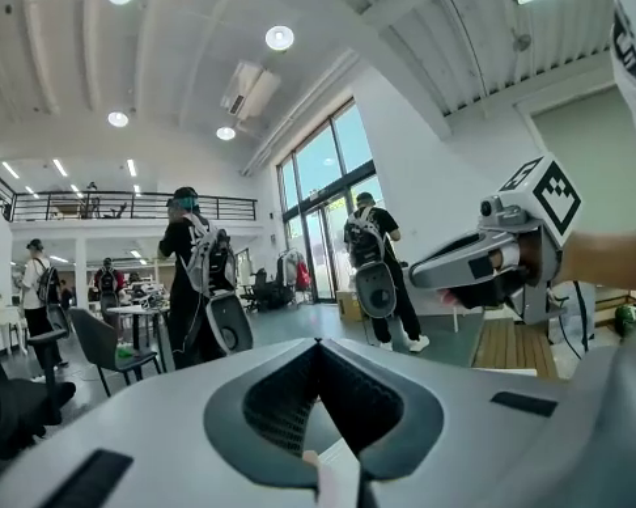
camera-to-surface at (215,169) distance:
5.23 m.
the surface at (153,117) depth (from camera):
3.78 m.
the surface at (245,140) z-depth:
5.36 m.
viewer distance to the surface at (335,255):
4.43 m.
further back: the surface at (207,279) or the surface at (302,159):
The surface at (302,159).
